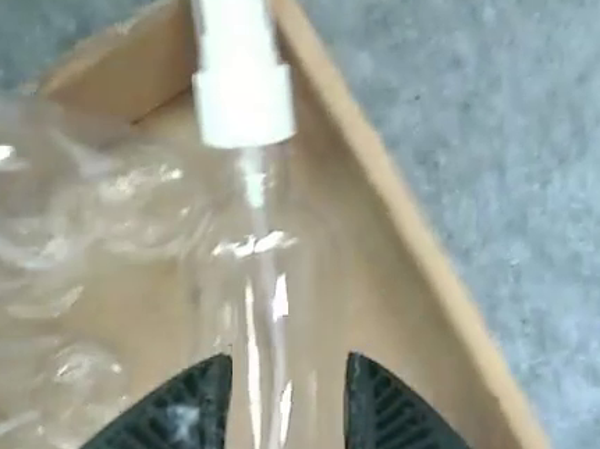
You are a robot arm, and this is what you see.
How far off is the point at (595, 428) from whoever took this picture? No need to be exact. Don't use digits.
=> seventeen centimetres
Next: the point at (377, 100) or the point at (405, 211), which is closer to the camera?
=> the point at (405, 211)
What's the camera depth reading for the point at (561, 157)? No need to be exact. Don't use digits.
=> eighteen centimetres
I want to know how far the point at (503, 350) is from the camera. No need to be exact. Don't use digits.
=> eighteen centimetres
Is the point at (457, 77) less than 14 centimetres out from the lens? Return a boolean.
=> false
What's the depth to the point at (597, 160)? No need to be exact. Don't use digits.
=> eighteen centimetres
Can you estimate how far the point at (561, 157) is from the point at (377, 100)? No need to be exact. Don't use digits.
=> five centimetres
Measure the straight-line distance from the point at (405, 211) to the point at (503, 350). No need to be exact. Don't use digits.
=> six centimetres
